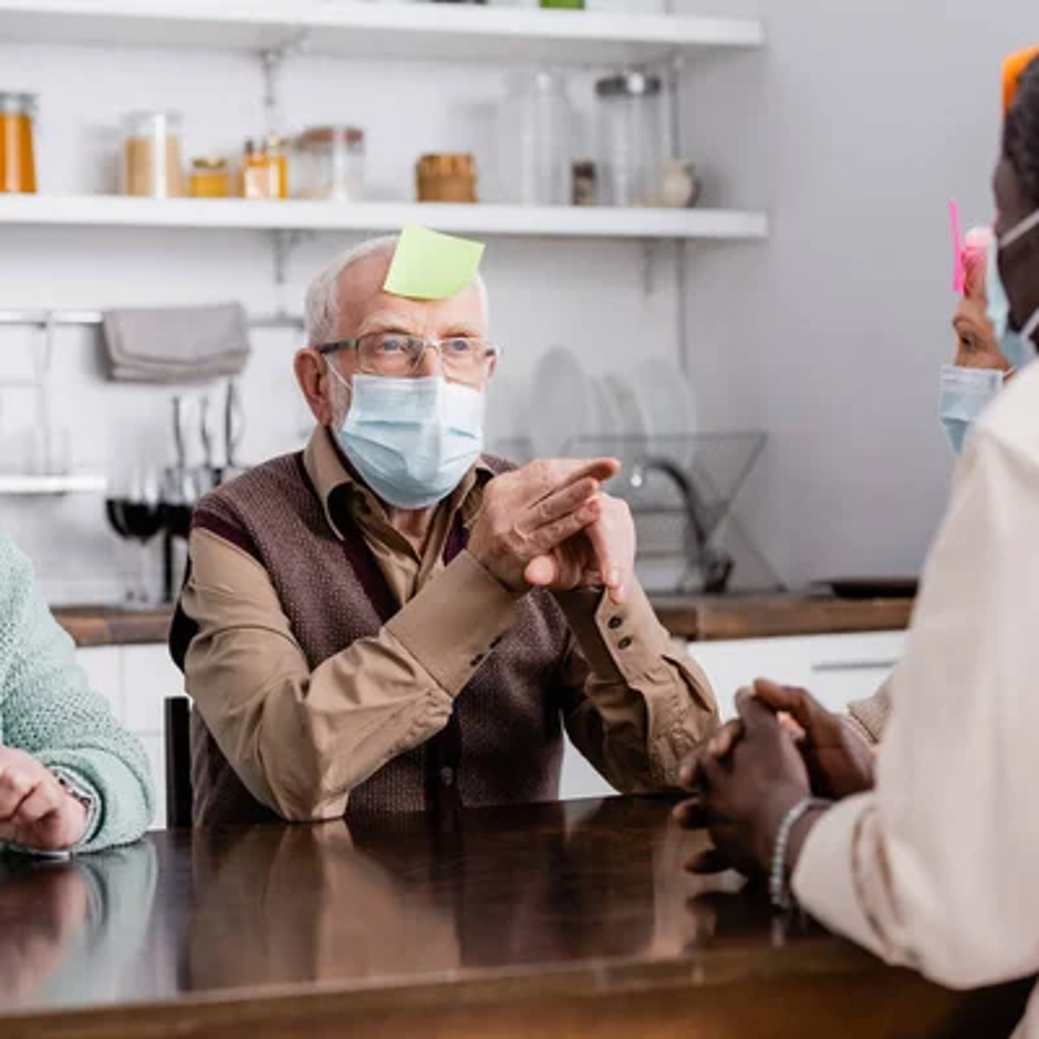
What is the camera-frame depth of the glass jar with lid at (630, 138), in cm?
444.1
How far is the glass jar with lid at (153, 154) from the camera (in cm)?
402.0
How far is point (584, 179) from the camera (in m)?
4.37
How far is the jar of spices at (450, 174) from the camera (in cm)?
421.9
